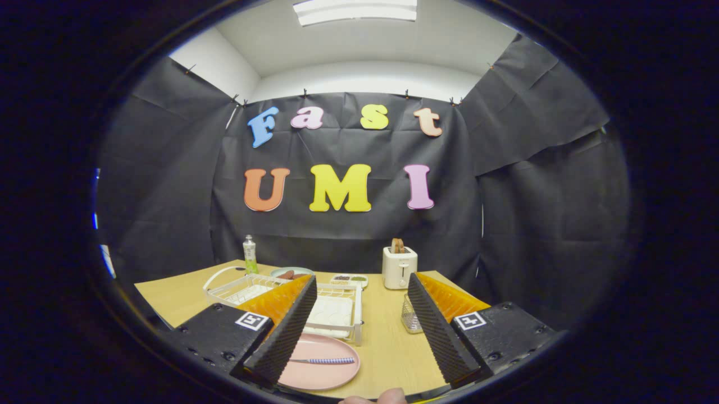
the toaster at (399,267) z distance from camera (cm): 63.0
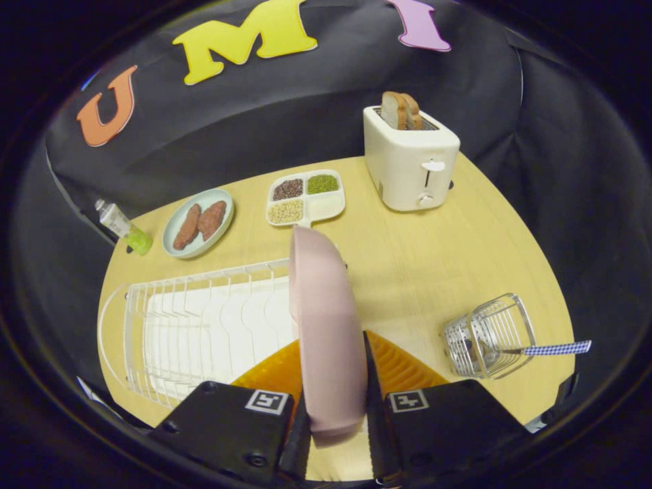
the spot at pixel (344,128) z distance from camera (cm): 52.4
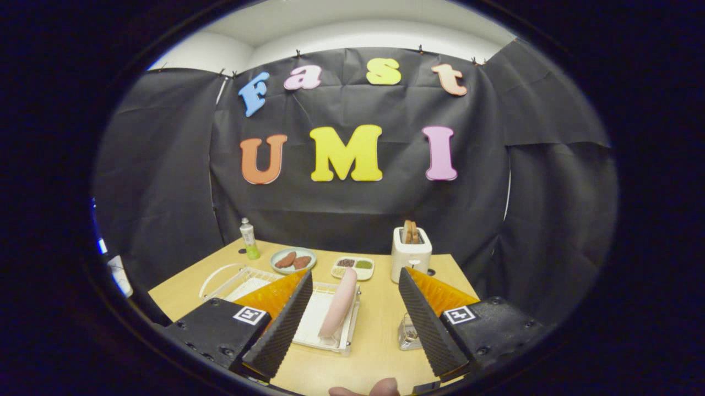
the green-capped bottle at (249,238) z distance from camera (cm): 63.5
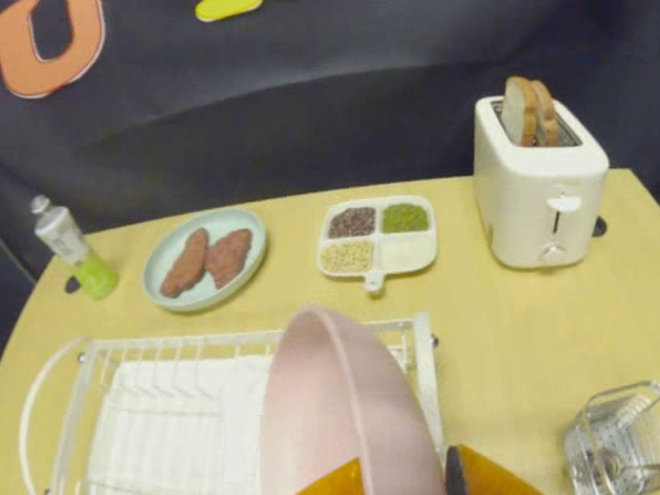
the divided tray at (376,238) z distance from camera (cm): 58.2
